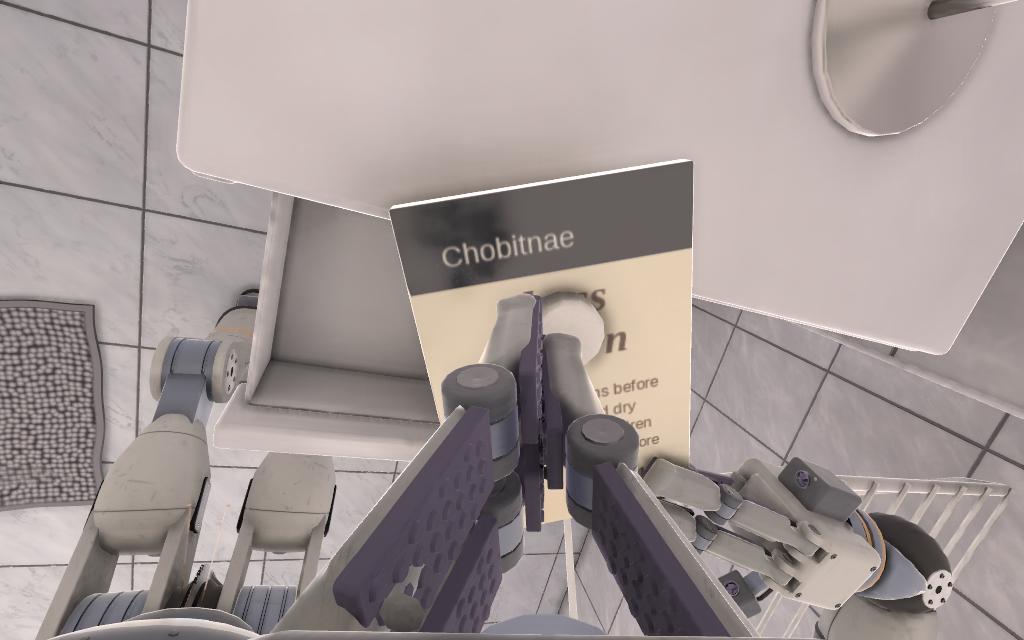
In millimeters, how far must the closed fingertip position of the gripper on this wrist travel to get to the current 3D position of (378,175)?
156

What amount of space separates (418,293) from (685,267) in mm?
132

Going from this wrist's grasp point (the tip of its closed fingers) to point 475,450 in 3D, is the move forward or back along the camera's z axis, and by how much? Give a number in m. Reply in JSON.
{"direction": "back", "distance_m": 0.053}

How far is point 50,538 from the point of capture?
1081 mm

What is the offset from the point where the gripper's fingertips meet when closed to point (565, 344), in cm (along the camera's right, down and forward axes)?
(0.7, -1.2, 0.1)

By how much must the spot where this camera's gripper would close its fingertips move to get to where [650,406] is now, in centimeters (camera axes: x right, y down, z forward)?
(6.9, 3.0, 12.6)

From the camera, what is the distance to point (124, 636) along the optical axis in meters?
0.322

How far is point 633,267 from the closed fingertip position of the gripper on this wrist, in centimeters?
11.5

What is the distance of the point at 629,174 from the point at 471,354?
0.373 ft

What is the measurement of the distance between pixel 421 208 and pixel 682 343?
0.151 meters

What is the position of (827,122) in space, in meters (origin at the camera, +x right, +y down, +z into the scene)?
(0.203, -0.127, 0.294)

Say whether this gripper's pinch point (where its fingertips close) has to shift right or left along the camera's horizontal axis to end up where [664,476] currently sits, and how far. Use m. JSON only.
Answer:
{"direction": "right", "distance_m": 0.079}

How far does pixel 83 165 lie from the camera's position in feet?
2.832

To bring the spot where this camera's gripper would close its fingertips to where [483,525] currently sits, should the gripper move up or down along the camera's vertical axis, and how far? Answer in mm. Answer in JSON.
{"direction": "down", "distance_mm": 22}

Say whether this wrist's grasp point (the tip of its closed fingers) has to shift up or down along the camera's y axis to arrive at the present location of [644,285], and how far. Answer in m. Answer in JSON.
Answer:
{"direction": "up", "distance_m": 0.036}

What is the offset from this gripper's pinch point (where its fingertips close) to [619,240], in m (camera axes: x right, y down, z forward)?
(0.043, -0.057, 0.087)

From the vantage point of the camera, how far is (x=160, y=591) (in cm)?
48.3

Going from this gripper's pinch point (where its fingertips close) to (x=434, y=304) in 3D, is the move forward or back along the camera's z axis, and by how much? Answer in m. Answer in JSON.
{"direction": "forward", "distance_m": 0.087}

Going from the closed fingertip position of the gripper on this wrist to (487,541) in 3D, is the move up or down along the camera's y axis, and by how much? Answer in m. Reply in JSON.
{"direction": "down", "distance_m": 0.024}

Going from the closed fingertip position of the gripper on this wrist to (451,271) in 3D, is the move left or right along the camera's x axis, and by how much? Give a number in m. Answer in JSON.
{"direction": "left", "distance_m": 0.037}
